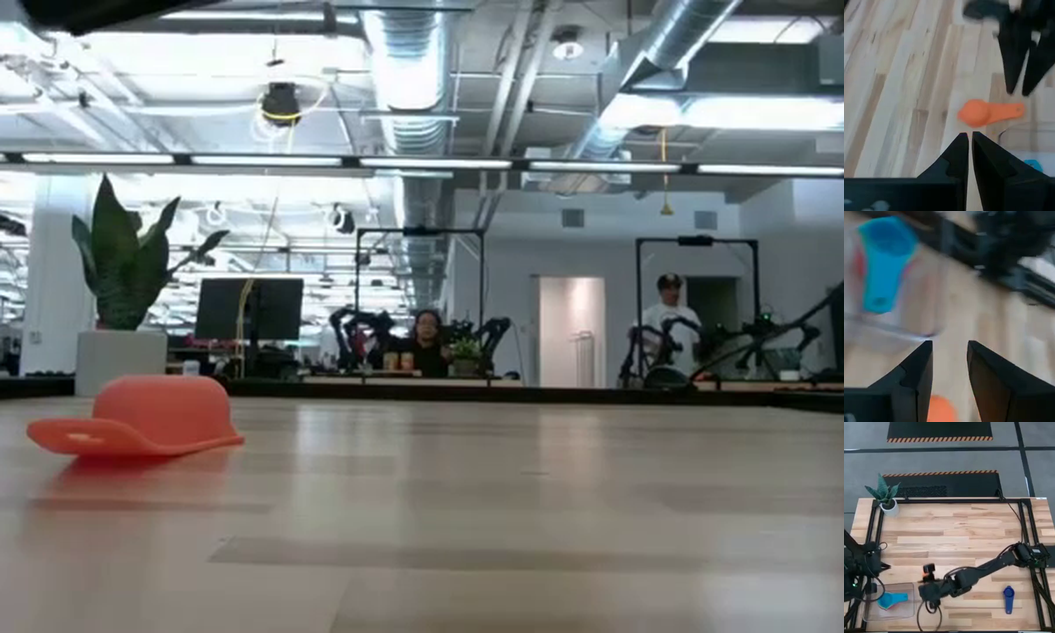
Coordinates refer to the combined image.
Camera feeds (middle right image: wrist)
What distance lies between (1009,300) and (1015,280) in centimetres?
4.5

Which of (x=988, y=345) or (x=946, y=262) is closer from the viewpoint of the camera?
(x=988, y=345)

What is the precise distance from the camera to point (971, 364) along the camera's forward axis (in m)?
0.10

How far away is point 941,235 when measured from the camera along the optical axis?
37.5 centimetres

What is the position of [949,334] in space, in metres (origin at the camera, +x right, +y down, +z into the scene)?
(-0.001, 0.029, 0.317)

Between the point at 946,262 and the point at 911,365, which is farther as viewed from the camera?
the point at 946,262

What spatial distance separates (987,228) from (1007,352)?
0.910 feet

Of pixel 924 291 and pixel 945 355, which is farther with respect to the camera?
pixel 924 291

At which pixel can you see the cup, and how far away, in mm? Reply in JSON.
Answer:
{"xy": [942, 413], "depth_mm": 229}

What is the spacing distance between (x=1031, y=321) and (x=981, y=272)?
155mm

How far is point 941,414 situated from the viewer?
228 millimetres

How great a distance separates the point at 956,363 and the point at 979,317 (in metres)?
0.11

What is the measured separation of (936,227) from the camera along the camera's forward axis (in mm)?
381

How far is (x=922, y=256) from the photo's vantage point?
0.37m

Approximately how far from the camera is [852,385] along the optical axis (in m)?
0.21

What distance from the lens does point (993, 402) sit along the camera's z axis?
73 millimetres

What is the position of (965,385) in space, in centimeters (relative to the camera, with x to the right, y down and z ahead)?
(2.2, 10.1, 29.0)

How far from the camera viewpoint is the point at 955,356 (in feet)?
1.00
